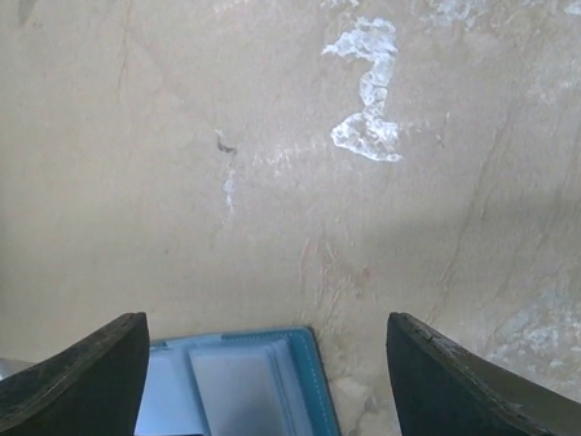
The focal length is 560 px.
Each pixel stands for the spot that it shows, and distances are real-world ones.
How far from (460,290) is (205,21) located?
6.91 inches

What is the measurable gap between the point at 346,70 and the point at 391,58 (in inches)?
0.82

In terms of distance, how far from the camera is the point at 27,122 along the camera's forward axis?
370 mm

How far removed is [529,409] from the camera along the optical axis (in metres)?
0.081

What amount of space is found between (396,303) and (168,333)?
0.491 ft

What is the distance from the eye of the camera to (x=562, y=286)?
21.3 cm

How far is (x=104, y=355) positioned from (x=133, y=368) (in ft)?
0.079

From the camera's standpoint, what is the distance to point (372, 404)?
26.8 cm

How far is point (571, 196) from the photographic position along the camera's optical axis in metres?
0.206

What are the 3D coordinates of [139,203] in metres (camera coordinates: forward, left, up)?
(0.327, 0.089, 0.008)

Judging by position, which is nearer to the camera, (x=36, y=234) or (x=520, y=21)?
(x=520, y=21)

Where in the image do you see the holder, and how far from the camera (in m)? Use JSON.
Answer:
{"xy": [246, 410], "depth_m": 0.296}

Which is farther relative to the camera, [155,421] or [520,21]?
[155,421]

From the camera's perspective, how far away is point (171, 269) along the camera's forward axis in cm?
32.3

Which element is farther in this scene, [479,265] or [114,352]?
[479,265]

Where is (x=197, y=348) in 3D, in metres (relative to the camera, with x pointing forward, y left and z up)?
(0.316, 0.053, -0.074)

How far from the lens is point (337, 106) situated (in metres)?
0.249

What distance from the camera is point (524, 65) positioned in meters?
0.206
